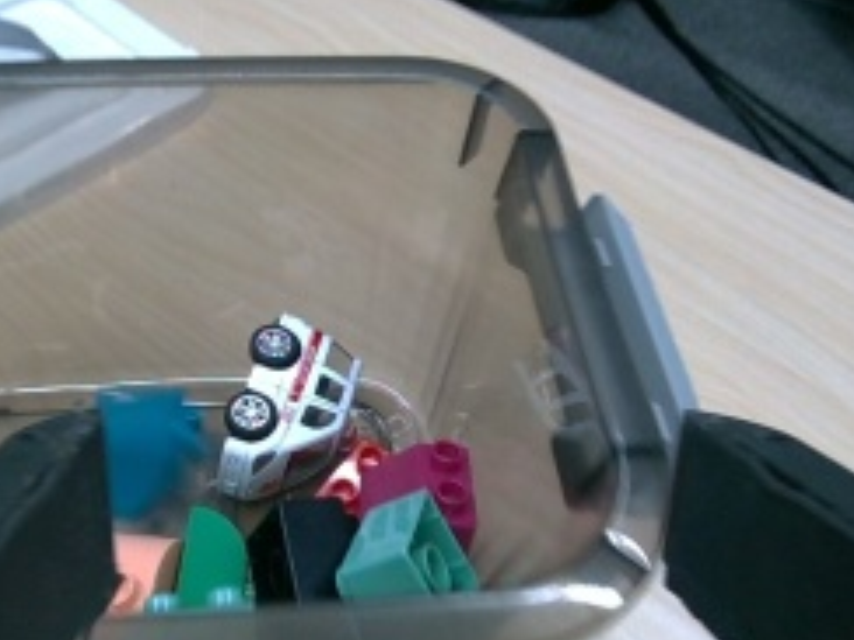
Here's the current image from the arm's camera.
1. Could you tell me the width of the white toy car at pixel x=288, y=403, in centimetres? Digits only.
3.6
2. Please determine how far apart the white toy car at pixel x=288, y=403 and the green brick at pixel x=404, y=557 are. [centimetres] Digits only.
8.2
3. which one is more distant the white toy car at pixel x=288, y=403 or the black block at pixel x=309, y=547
white toy car
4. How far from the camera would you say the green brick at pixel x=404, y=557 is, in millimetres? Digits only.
179
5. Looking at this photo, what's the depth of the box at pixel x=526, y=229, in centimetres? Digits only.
18.6
